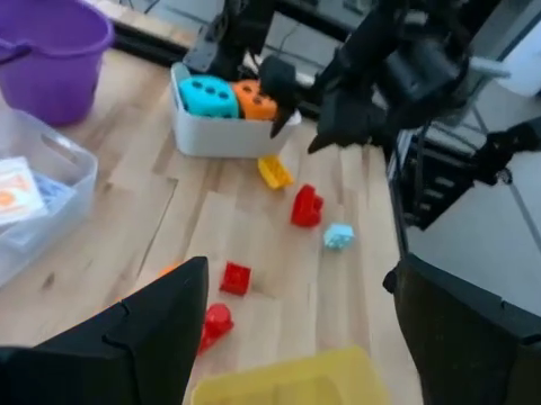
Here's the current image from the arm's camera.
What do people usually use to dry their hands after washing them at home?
A towel
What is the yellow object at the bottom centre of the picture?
A yellow plastic tray or container
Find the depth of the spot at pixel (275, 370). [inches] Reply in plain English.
About 15.3 inches from the camera.
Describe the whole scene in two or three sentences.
Small colourful toy pieces are scattered on a light wooden tabletop, with containers around them. Black gripper fingers show at the bottom edge, and other black robotic hardware reaches in at the top.
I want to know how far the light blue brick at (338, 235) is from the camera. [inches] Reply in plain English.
That's 20.7 inches.
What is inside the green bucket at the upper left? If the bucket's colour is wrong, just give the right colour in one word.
Purple
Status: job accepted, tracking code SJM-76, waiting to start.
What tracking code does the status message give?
SJM-76
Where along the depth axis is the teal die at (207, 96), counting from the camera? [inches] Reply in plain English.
21.5 inches, roughly.
